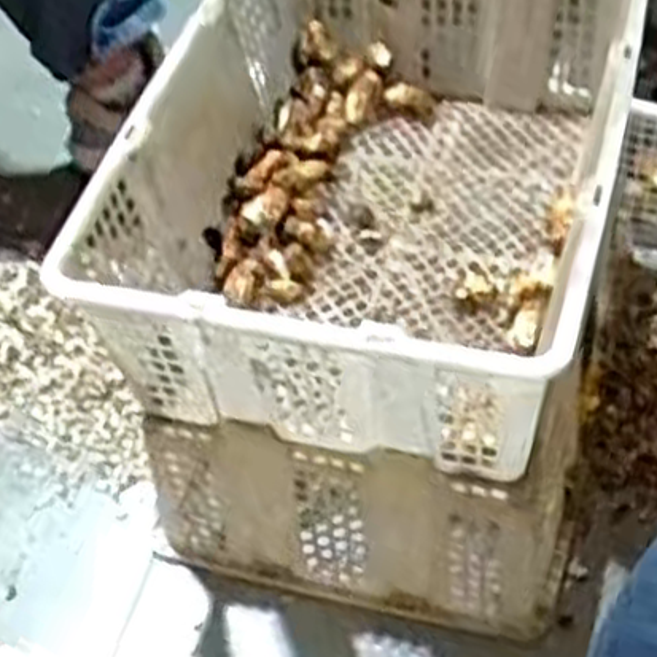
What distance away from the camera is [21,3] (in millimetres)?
1268

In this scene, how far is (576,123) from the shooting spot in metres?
1.148

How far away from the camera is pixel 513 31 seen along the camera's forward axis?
114.6 cm

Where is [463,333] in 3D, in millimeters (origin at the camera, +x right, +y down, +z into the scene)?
(111, 4, 939)

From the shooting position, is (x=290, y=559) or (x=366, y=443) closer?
(x=366, y=443)

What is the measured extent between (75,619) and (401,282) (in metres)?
0.403

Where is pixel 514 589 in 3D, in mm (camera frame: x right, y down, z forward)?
(152, 213, 928)

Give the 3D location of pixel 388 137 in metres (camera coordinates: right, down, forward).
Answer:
(0.060, -0.188, 1.138)

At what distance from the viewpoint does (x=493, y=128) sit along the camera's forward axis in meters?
1.148

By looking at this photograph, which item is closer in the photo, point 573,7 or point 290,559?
point 290,559

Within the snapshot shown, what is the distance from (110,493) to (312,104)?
1.414 ft

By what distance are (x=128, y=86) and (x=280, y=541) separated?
616 millimetres

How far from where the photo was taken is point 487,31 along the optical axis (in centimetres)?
115.9

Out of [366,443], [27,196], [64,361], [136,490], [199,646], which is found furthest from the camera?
[27,196]

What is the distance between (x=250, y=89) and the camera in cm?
110.0

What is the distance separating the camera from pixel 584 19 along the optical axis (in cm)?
112.9

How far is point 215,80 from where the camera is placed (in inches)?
40.35

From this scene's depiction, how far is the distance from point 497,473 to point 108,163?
1.222 feet

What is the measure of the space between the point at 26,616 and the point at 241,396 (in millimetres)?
326

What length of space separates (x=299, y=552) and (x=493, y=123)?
47.4cm

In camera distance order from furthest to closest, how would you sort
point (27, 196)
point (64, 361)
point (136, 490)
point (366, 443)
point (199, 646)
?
point (27, 196)
point (64, 361)
point (136, 490)
point (199, 646)
point (366, 443)

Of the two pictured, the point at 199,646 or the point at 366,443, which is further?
the point at 199,646

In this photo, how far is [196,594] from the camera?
99.1cm
